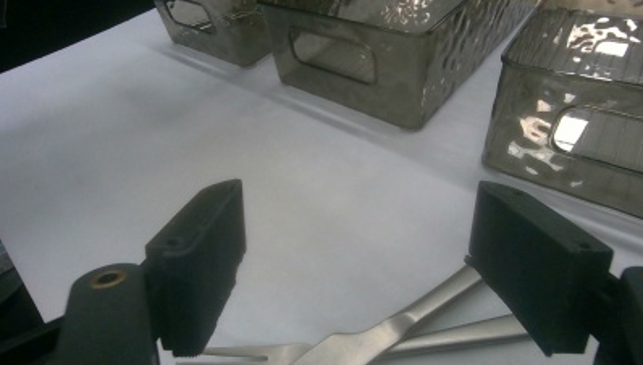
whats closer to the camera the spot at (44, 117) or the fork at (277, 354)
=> The fork at (277, 354)
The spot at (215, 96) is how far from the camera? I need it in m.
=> 0.337 metres
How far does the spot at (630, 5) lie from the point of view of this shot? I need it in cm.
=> 32.3 centimetres
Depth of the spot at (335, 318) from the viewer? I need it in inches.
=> 7.0 inches
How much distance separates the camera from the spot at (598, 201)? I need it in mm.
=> 193 millimetres
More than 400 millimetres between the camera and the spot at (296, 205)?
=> No
